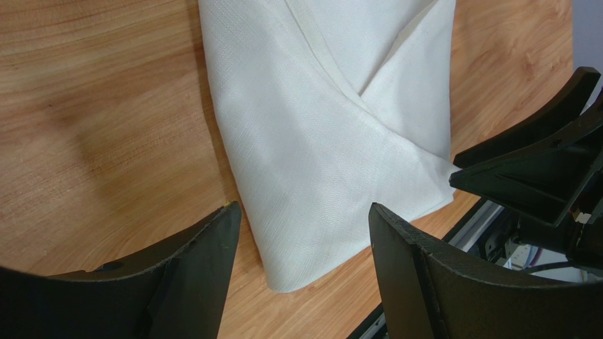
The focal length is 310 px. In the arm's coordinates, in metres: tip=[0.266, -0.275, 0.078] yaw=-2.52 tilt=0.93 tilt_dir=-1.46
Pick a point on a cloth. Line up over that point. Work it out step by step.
Cloth: at (330, 67)
Where the gripper would land: (262, 196)
Error right in the picture ~ 0.062 m
Error up in the picture ~ 0.088 m
Picture right, in the arm's axes = (cos(yaw), sin(yaw)) = (cos(-2.52), sin(-2.52)) = (-0.813, -0.582)
Picture up, in the arm's axes = (-sin(yaw), cos(yaw)) = (0.582, -0.813)
Move = error right * picture right + error up * picture up = 0.062 * (-0.813, -0.582) + 0.088 * (0.582, -0.813) = (0.001, -0.108) m
Goal = tip + move = (0.266, -0.275) + (0.001, -0.108) = (0.267, -0.383) m
Distance to move = sqrt(0.001**2 + (-0.108)**2) = 0.108 m
Already lined up (within 0.02 m)? 0.108 >= 0.02, so no
